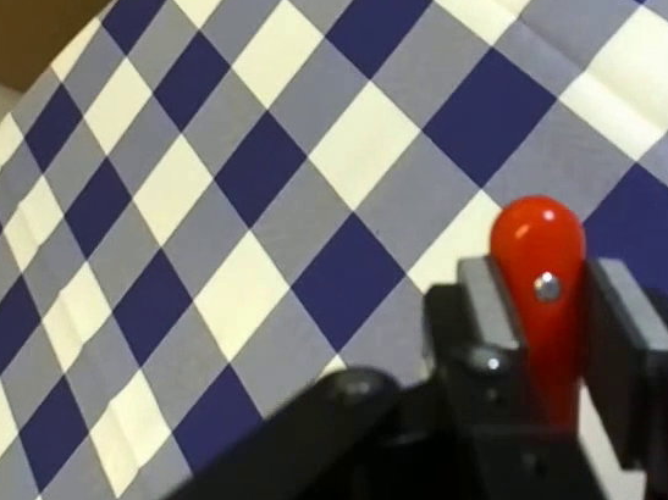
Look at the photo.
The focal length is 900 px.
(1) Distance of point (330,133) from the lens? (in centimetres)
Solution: about 38.8cm
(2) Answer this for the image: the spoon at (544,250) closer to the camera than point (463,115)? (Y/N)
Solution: Y
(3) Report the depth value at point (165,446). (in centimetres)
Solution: about 40.1cm
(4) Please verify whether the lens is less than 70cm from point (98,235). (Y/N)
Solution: Y
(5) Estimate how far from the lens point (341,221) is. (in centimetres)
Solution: about 37.1cm
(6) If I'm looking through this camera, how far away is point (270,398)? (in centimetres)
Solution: about 36.9cm
